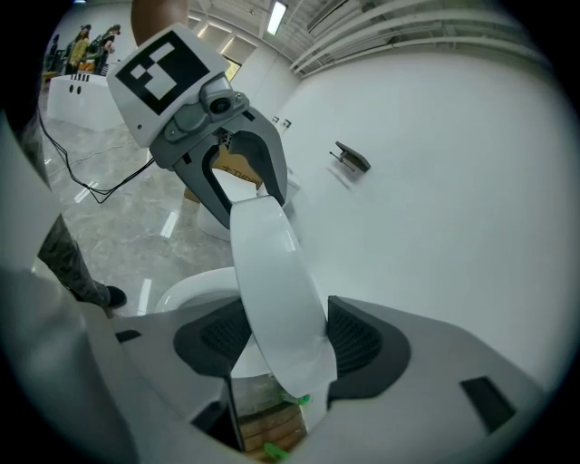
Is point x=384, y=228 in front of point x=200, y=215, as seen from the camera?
yes

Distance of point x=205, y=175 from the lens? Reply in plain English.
Point x=205, y=175 has a depth from the camera of 4.6 inches.

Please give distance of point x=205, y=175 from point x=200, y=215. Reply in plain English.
Between point x=205, y=175 and point x=200, y=215, the distance is 40.2 inches.

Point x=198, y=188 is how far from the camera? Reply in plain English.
In camera coordinates, point x=198, y=188 has a depth of 4.5 inches.

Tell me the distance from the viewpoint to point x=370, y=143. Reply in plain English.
The camera is separated from point x=370, y=143 by 27.1 inches.

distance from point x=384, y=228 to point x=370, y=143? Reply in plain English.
A string stretched from point x=384, y=228 to point x=370, y=143 would measure 21.8 inches.

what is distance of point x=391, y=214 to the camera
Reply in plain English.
Point x=391, y=214 is at a depth of 20.2 inches.

